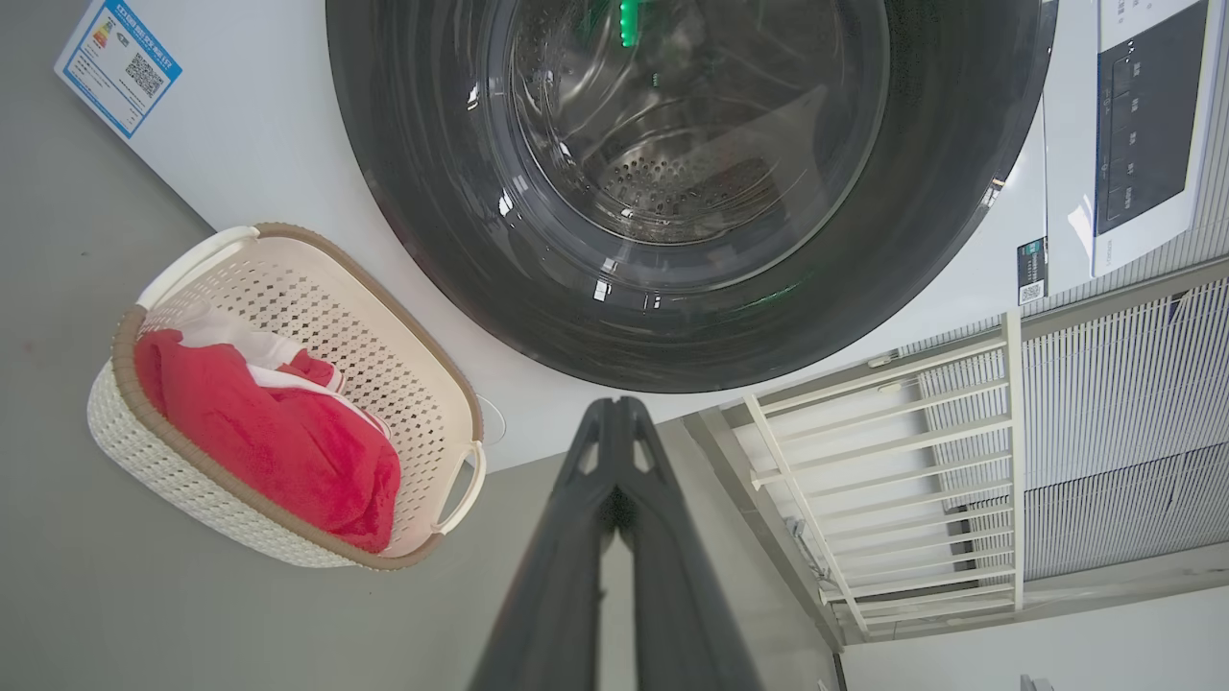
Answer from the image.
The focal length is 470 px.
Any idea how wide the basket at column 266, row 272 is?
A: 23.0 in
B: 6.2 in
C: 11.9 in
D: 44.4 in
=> C
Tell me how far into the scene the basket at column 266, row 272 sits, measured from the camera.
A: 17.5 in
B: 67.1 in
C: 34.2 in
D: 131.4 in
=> A
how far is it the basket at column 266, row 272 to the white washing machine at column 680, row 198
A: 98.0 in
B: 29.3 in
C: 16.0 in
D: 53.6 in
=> C
